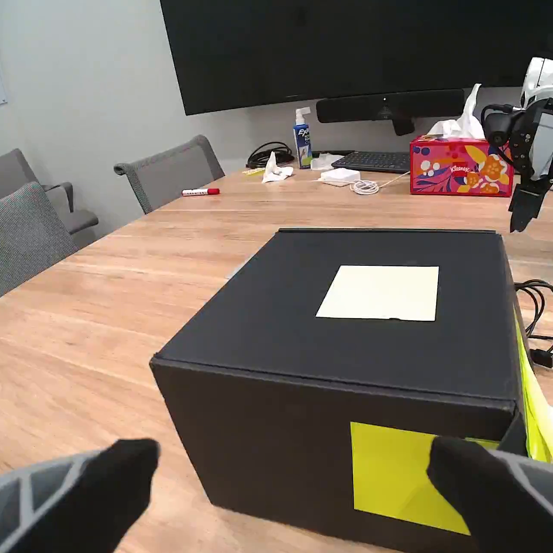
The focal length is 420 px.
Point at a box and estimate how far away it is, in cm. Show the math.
Location: (447, 165)
Edge pixels: (461, 194), (463, 138)
Apparent span = √((463 − 461)² + (194 − 138)²) = 56 px
Physical span ≈ 12.0 cm
Distance = focal length × physical span ÷ apparent span = 420 × 12.0 ÷ 56 = 90.0 cm
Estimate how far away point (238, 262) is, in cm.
76.5
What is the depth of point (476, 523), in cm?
8.8
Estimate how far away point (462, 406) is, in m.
0.196
